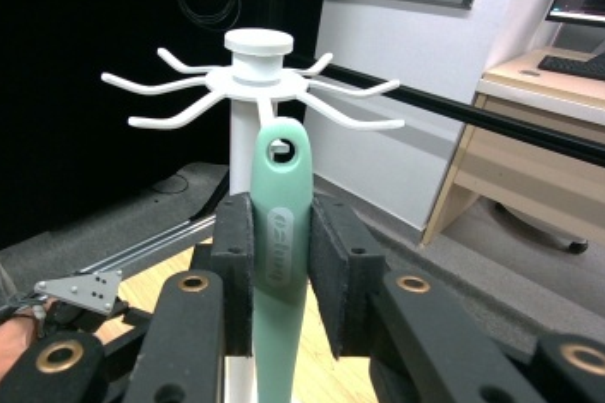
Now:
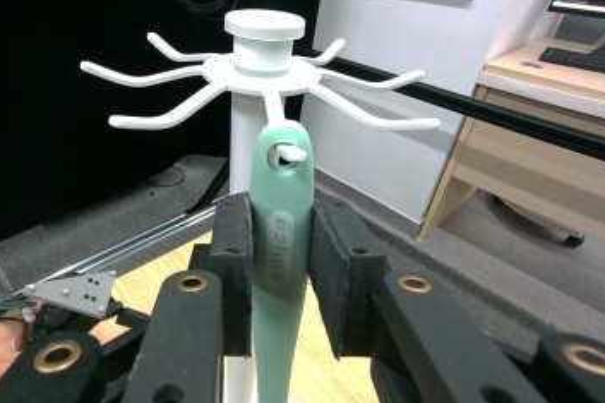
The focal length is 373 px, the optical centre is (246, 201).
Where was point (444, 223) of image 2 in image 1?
[447, 230]
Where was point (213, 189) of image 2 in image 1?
[216, 196]
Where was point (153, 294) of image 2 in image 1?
[156, 294]
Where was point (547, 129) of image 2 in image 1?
[545, 136]
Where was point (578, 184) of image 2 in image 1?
[578, 190]
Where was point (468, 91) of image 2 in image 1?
[467, 99]
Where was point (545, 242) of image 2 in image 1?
[549, 249]
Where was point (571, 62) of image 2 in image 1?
[569, 70]
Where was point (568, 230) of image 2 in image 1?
[571, 237]
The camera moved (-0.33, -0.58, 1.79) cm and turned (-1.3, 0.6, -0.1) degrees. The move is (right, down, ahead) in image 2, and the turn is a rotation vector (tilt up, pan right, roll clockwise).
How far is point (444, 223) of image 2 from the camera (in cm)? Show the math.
In image 1: (447, 230)
Lens distortion: small
Corrected for the turn = (447, 230) rotated by (1.3, -0.6, 0.1) degrees = (442, 222)
Shift in x = 442 - 444 = -2 px, too small to triangulate
Depth by eye: about 170.5 cm
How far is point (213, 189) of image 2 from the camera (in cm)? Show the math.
In image 1: (216, 196)
Lens distortion: small
Corrected for the turn = (216, 196) rotated by (1.3, -0.6, 0.1) degrees = (212, 187)
Shift in y = 187 - 189 = -2 px, too small to triangulate
Depth by eye: about 168.9 cm
